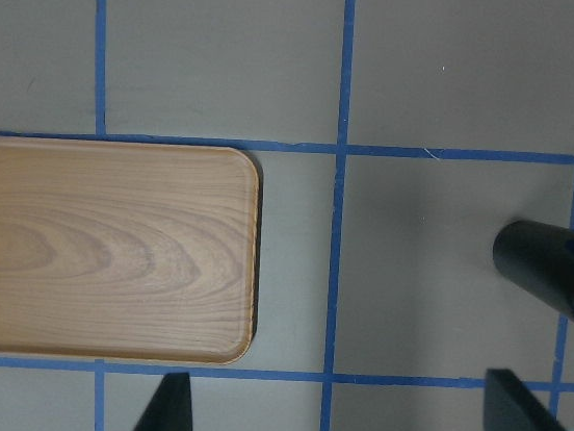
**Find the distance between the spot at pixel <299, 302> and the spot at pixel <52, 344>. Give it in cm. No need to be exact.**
27 cm.

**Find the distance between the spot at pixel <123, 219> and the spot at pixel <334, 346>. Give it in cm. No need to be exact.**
26 cm.

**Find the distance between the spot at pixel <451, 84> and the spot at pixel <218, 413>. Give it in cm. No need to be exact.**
42 cm.

